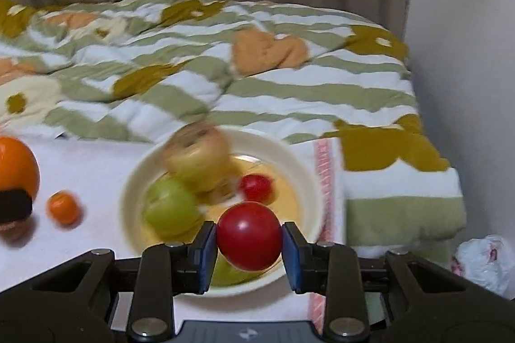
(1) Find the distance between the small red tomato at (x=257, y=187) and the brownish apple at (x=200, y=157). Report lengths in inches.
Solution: 2.6 inches.
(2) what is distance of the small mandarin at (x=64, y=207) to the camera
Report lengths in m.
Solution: 0.316 metres.
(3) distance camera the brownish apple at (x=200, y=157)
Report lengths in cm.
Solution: 31.6 centimetres.
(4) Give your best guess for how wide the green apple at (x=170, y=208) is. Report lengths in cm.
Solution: 5.3 centimetres.
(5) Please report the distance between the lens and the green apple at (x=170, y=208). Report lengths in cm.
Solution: 28.8 centimetres.
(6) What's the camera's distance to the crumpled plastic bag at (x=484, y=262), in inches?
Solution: 21.1 inches.
